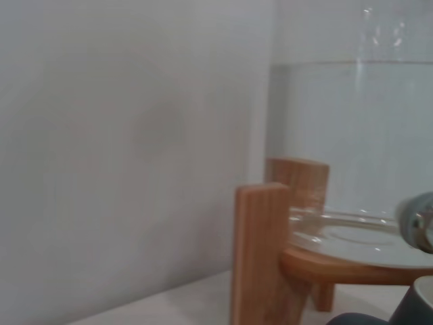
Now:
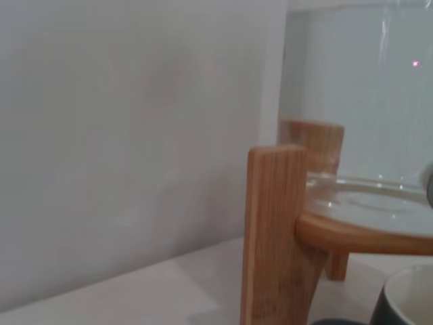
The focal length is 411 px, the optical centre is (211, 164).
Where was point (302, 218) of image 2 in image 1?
[286, 251]
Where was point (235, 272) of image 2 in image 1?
[224, 304]
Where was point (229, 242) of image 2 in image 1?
[219, 275]
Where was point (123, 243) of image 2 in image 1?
[115, 277]
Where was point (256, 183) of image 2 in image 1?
[243, 219]
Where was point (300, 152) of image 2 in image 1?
[283, 189]
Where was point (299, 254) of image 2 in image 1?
[284, 286]
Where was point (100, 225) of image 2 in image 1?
[93, 260]
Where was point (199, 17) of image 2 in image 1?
[189, 62]
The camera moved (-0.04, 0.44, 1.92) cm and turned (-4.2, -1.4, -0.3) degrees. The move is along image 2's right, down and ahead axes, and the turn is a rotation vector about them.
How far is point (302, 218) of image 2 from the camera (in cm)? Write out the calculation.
In image 1: (286, 251)
Lens distortion: small
With the camera's turn undone = (286, 251) rotated by (4.2, 1.4, 0.3) degrees = (295, 221)
Parallax in x = 295 - 302 = -7 px, too small to triangulate
Depth by eye ~ 24.2 cm
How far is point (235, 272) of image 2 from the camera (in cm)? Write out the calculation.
In image 1: (224, 304)
Lens distortion: small
With the camera's turn undone = (224, 304) rotated by (4.2, 1.4, 0.3) degrees = (233, 271)
Parallax in x = 233 - 235 = -2 px, too small to triangulate
Depth by eye ~ 39.1 cm
